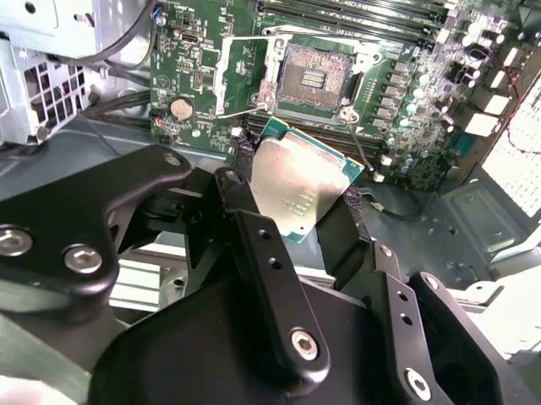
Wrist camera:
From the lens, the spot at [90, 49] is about 209 mm away.
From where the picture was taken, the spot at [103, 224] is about 73 mm away.
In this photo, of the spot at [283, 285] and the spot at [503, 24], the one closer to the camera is the spot at [283, 285].
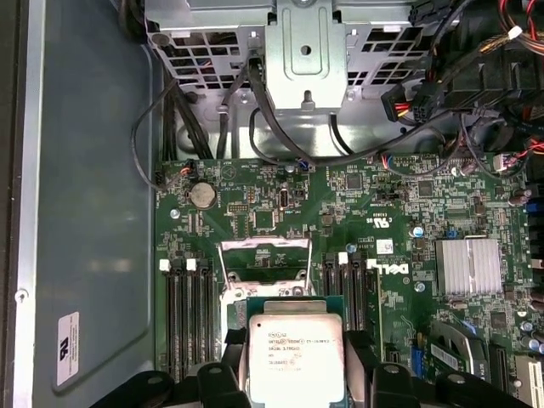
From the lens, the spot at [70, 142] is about 166 mm away.
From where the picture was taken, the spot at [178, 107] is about 287 mm away.
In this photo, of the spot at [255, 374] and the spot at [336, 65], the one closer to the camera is the spot at [255, 374].
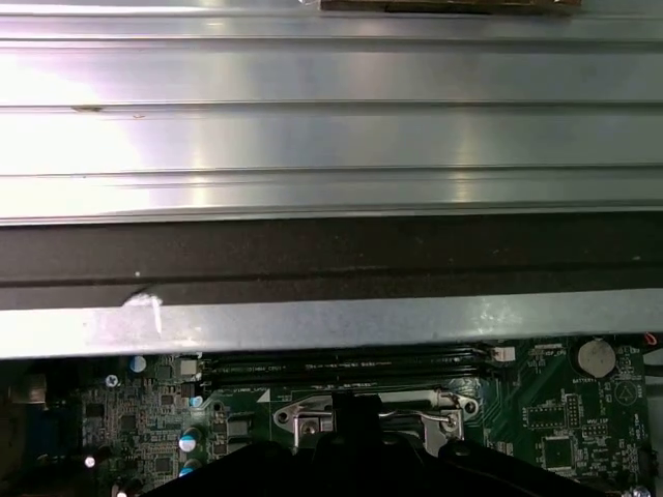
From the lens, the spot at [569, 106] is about 252 mm away.
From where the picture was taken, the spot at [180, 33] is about 237 mm away.
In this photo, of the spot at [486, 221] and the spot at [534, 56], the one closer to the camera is the spot at [486, 221].
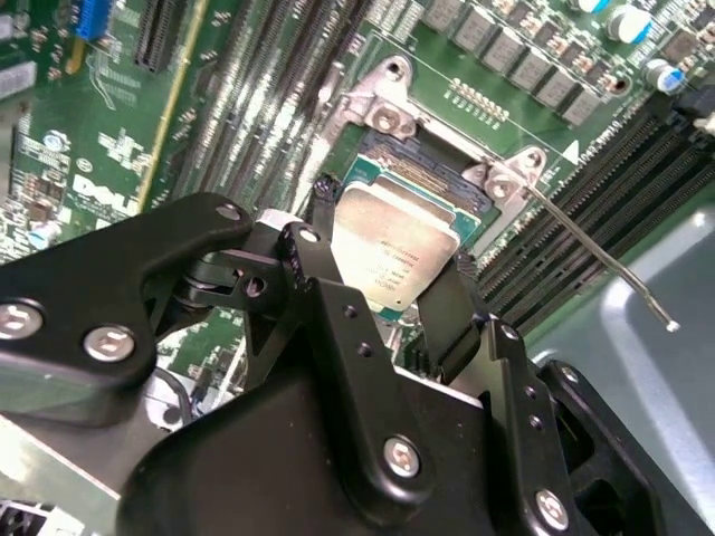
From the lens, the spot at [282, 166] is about 158 mm away.
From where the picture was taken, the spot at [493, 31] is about 126 mm away.
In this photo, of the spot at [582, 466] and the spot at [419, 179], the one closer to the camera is the spot at [582, 466].
